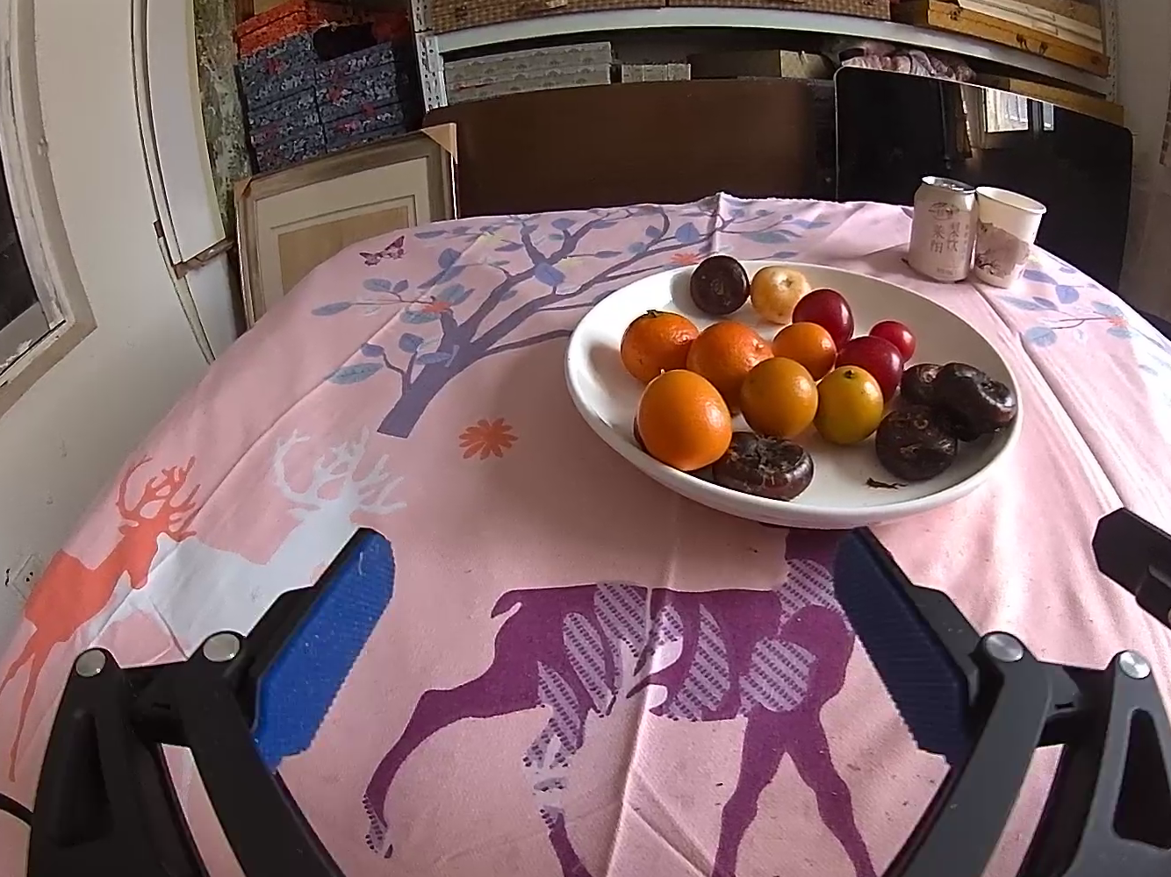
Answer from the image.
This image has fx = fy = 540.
What's the actual width across the orange at 680,422 (cm)?
=> about 3.9 cm
Find which of the paper cup at 1007,220 and the orange at 680,422 lies farther from the camera.
=> the paper cup
Looking at this photo, what's the depth of the white plate at 871,303 (cm)?
=> about 35.5 cm
